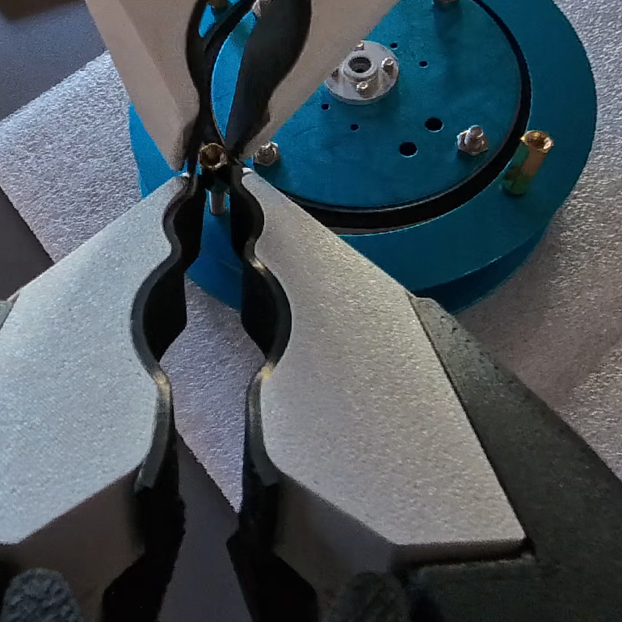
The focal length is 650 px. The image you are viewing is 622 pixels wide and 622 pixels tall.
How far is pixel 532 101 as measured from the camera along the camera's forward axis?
166 mm

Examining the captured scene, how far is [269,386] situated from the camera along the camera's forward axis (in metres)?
0.08

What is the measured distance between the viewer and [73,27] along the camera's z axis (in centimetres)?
21.9

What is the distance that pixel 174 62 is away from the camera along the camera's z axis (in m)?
0.10

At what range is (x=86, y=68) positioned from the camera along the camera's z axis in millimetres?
209

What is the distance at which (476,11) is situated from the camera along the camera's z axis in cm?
17.7

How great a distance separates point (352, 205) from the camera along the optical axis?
158 mm

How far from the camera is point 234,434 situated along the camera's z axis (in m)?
0.16

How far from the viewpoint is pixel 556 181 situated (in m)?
0.16
